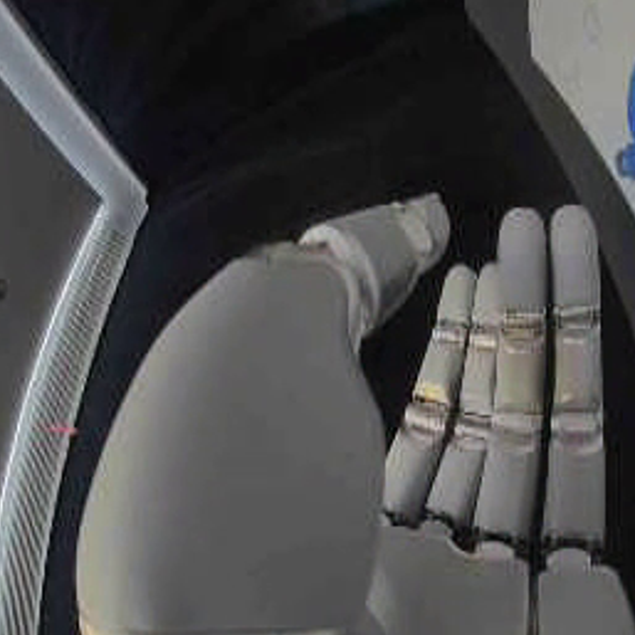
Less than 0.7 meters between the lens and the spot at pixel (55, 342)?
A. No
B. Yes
A
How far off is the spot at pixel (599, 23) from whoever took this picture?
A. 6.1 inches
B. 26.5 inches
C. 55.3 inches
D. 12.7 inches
A
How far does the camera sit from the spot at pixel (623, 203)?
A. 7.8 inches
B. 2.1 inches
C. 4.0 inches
A
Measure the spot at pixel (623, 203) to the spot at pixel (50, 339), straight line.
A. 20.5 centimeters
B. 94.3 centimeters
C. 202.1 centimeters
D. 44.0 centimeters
C
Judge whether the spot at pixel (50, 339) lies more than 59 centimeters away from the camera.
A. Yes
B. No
A
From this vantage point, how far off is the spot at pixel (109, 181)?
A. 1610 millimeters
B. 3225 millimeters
A
